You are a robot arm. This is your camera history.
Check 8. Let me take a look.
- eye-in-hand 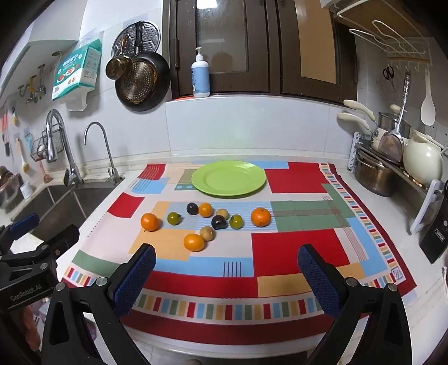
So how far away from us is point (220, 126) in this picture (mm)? 555 mm
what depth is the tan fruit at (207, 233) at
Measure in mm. 309 mm
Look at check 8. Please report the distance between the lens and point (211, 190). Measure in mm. 454 mm
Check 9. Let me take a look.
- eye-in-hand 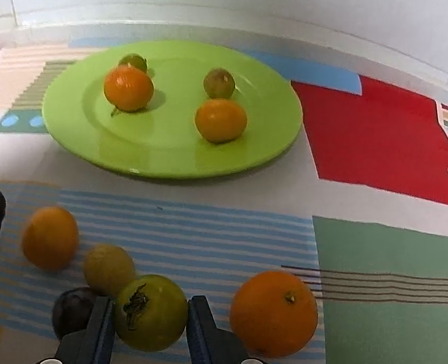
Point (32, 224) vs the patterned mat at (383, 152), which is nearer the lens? Point (32, 224)
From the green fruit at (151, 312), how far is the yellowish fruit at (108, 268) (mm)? 47 mm
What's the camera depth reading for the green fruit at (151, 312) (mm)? 102 mm
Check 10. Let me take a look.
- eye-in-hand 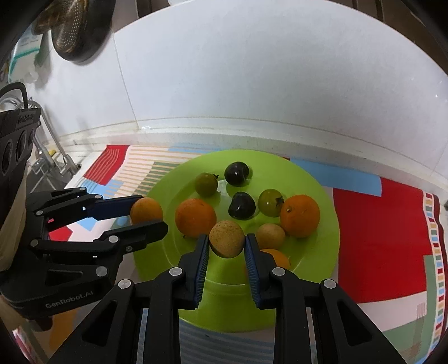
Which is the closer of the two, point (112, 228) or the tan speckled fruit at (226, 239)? The tan speckled fruit at (226, 239)
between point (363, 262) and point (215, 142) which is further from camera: Point (215, 142)
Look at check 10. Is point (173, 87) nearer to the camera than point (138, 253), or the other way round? Point (138, 253)
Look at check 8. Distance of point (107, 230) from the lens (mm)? 333 mm
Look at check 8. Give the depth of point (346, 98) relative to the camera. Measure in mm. 502 mm
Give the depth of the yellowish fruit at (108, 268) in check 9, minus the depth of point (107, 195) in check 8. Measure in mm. -432 mm
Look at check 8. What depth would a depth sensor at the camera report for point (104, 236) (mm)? 318 mm
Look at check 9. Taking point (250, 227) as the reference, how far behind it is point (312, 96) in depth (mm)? 129 mm
